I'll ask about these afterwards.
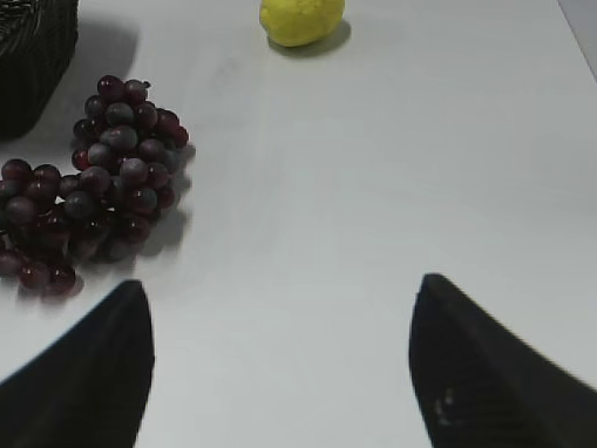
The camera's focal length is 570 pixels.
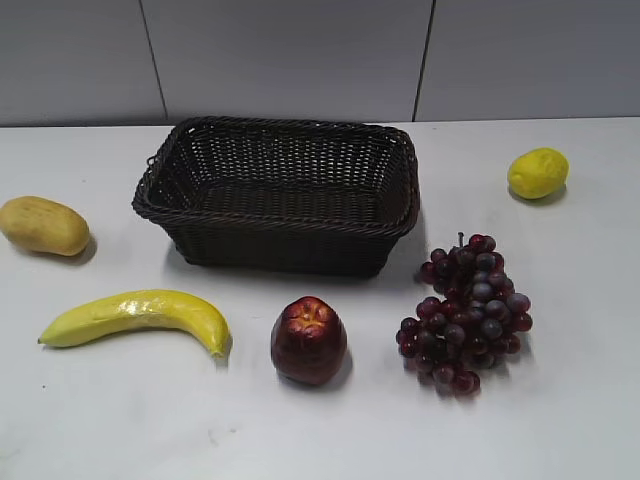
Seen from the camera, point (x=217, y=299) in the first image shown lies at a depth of 38 centimeters.
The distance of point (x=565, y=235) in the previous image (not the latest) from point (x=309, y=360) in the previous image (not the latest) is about 20 centimeters.
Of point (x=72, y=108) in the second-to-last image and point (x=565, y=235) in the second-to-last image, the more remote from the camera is point (x=72, y=108) in the second-to-last image.
